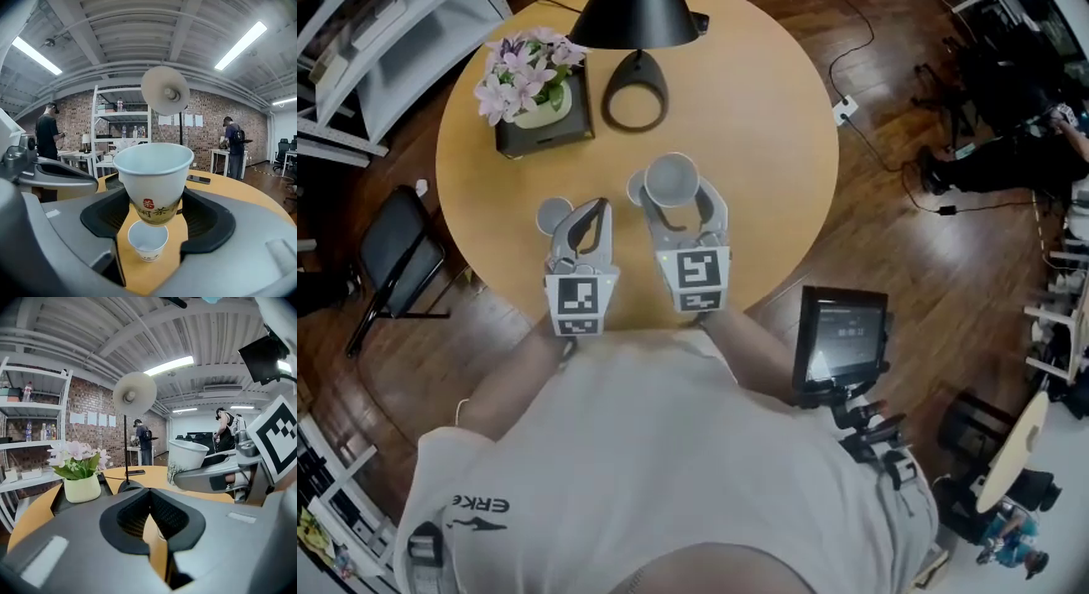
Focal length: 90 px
> What's farther from the viewpoint: the phone at <199, 180> or the held cup at <153, 180>?
The phone
> Distance between the held cup at <153, 180> and the phone at <199, 180> please
I need it in centimetres.
About 55 centimeters
> Depth reading at pixel <222, 118>, in centimetres?
About 186 centimeters
> Which is further into the scene, pixel <163, 94> or pixel <139, 120>?
Pixel <139, 120>
